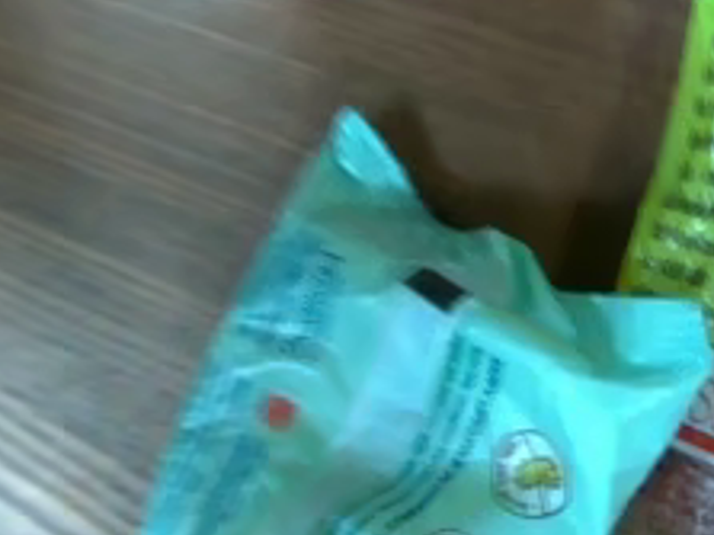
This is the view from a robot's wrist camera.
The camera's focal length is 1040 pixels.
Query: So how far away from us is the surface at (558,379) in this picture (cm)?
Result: 14.5 centimetres
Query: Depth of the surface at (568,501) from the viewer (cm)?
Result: 14.7 centimetres
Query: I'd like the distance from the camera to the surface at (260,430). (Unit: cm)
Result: 17.1 centimetres
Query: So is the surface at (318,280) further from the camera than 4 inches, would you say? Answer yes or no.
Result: yes
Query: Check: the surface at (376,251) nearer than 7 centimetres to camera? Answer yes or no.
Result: no
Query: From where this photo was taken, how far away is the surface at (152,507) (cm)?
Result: 18.1 centimetres
